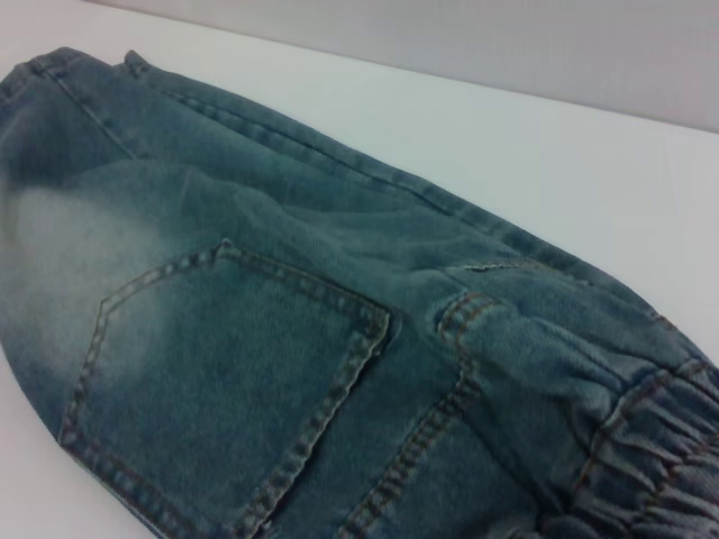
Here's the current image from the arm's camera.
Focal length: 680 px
Query: How far into the scene is the shorts @ <281, 337>, counting from the camera? (in mm) Roughly is fine. Return JSON.
Result: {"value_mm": 300}
Query: Can you measure the waist @ <640, 448> to the shorts @ <281, 337>? (in mm) Roughly is fine. Return JSON.
Result: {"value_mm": 150}
Query: Does the gap between the lens and the surface at <518, 375> exceed 510 millimetres? Return JSON.
Result: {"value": false}
Query: How far off is the surface at <589, 314> from whoever took this picture? (in mm) Roughly is fine. Return JSON.
Result: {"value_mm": 270}
Query: I need to know: is the waist @ <640, 448> over 100 millimetres from the camera? Return JSON.
Result: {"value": true}
